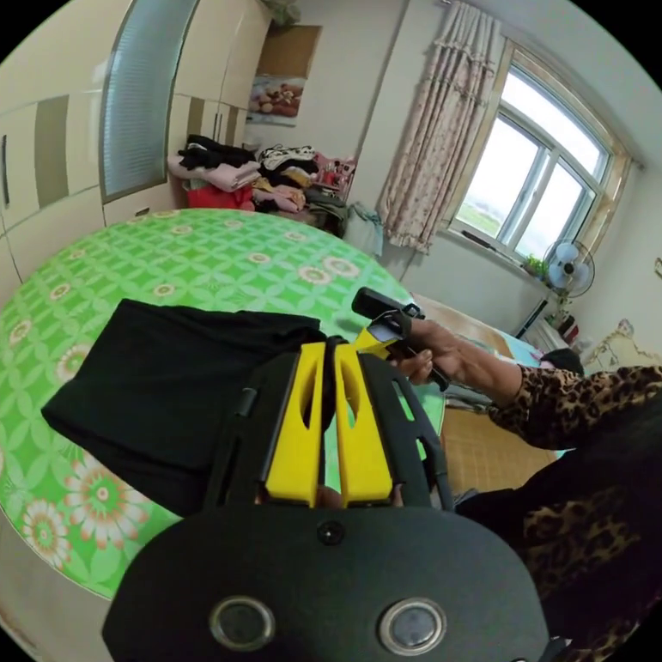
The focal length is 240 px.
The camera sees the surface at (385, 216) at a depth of 219.7 centimeters.
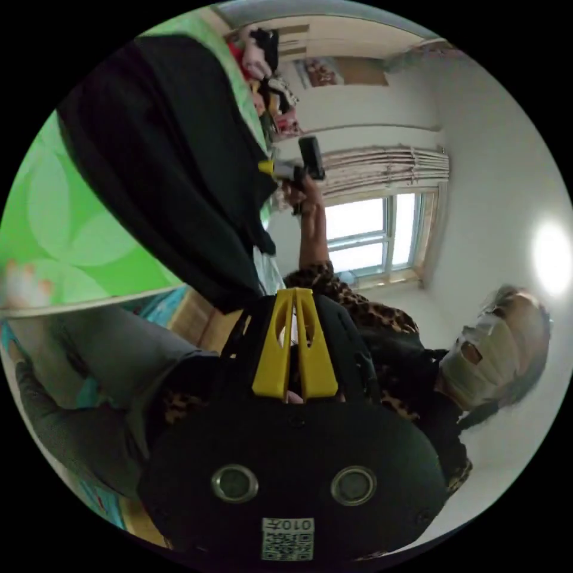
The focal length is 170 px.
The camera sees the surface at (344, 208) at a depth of 271.0 centimeters.
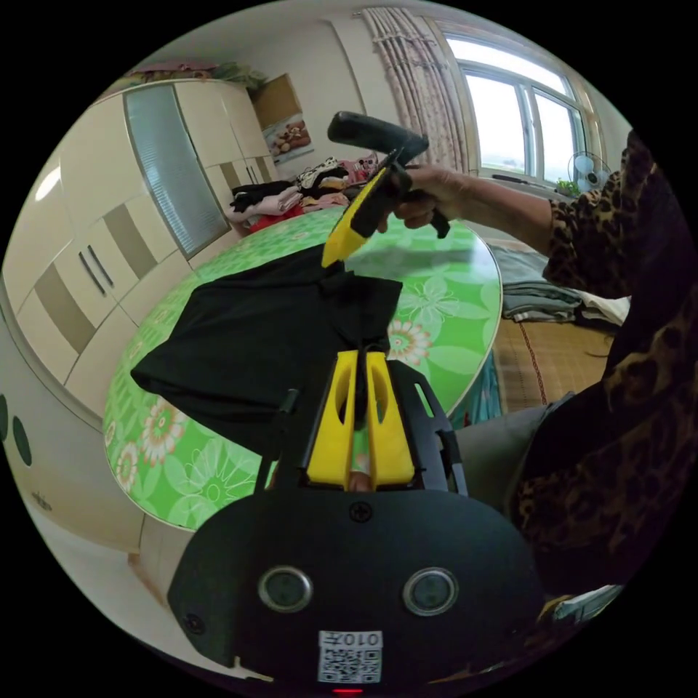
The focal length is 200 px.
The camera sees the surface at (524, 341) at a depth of 60.8 centimeters.
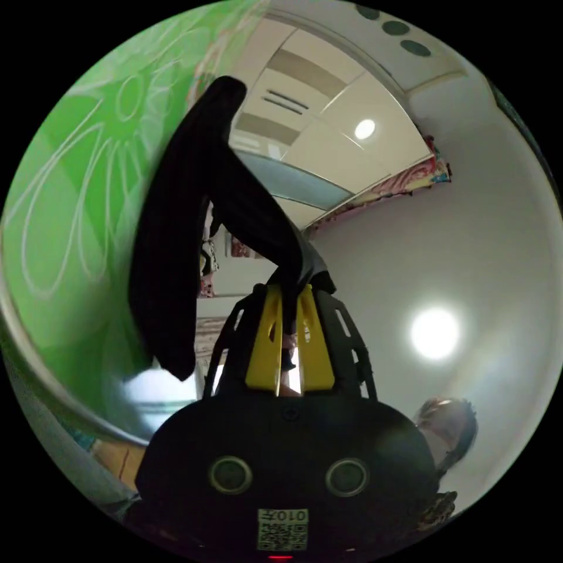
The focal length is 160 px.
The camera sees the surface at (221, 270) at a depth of 287.5 centimeters.
